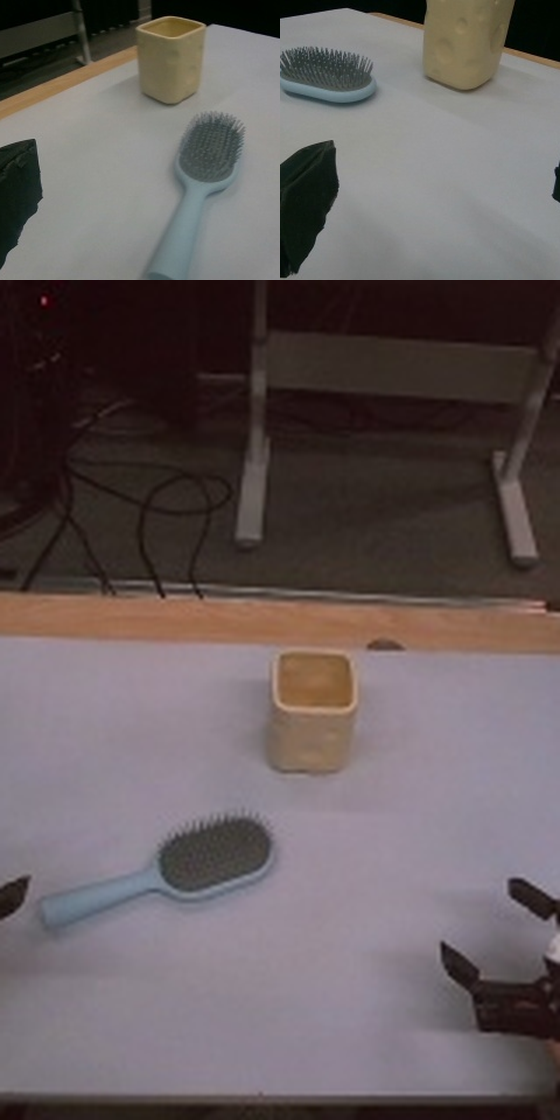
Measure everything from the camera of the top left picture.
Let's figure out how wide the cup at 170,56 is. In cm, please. 9.9 centimeters
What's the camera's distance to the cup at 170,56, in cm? 35.2 centimeters
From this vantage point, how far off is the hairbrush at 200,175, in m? 0.272 meters
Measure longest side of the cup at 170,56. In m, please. 0.140 meters
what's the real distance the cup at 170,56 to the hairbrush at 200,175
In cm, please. 17.5 centimeters
